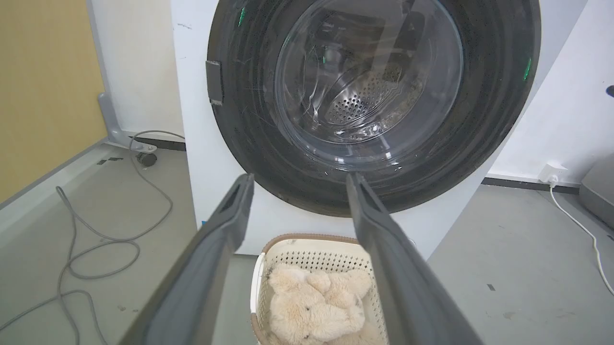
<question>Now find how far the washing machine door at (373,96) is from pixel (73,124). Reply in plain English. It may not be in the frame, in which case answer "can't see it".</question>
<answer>From pixel (73,124) to the washing machine door at (373,96) it is 976 millimetres.</answer>
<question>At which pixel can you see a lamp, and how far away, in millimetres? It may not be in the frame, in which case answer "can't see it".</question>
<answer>can't see it</answer>
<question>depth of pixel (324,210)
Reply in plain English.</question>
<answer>Seen from the camera, pixel (324,210) lies at a depth of 487 millimetres.</answer>
